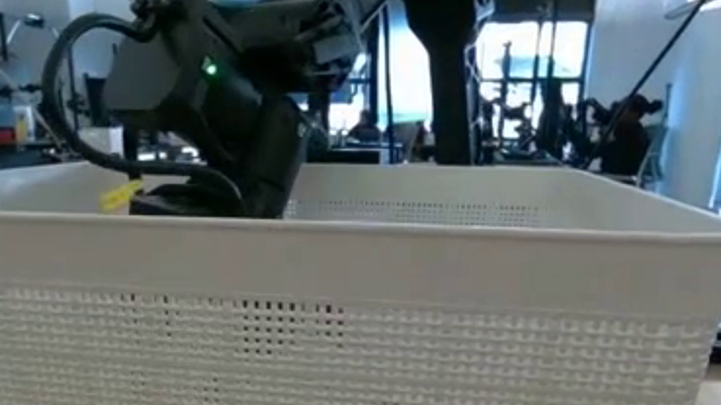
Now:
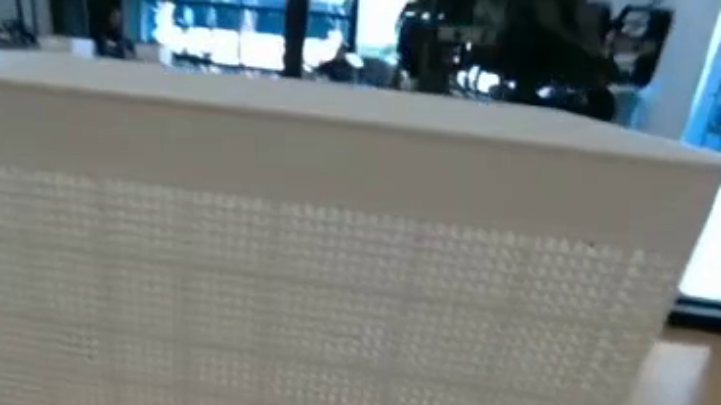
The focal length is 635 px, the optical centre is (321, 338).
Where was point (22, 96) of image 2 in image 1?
[73, 231]
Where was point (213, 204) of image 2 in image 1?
[251, 312]
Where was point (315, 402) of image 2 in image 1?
out of view
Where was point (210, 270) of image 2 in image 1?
[251, 372]
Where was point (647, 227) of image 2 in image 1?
[669, 303]
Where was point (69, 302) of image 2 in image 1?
out of view
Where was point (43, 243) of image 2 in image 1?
[98, 357]
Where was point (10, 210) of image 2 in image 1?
[66, 330]
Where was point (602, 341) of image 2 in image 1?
out of view
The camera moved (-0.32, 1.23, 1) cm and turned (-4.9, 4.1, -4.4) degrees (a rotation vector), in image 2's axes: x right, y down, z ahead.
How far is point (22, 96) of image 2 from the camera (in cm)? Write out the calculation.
Same point in image 1: (73, 231)
Lens distortion: small
Without the rotation = (73, 231) rotated by (4.9, -4.1, 4.4) degrees = (25, 148)
Shift in y = 148 - 96 = 52 px
Pixels from centre = 148 - 338 = -190 px
Depth = (focal length * move down - pixels from centre * move ahead) / shift = (635 * 1.23 - (-190) * 1) / 52 = (781.05 - (-190)) / 52 = 971.05 / 52 = 18.7 cm
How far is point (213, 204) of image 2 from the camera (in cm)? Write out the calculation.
Same point in image 1: (251, 312)
Lens distortion: small
Without the rotation = (251, 312) rotated by (4.9, -4.1, 4.4) degrees = (208, 250)
Shift in y = 250 - 204 = 46 px
Pixels from centre = 250 - 338 = -88 px
Depth = (focal length * move down - pixels from centre * move ahead) / shift = (635 * 1.23 - (-88) * 1) / 46 = (781.05 - (-88)) / 46 = 869.05 / 46 = 18.9 cm
